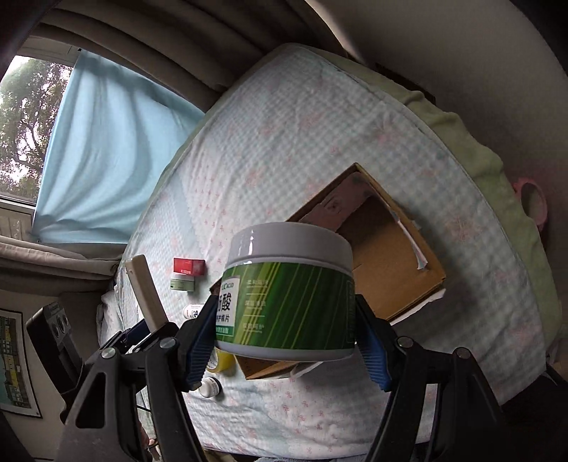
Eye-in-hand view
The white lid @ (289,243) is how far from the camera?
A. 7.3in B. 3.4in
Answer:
B
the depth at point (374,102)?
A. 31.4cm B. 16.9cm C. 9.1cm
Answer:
A
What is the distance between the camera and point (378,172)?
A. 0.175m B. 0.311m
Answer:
B
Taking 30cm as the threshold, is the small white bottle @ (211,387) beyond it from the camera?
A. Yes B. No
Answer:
A
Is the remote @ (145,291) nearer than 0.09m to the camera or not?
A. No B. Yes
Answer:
A
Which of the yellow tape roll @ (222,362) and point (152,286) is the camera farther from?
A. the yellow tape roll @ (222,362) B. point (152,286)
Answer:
A
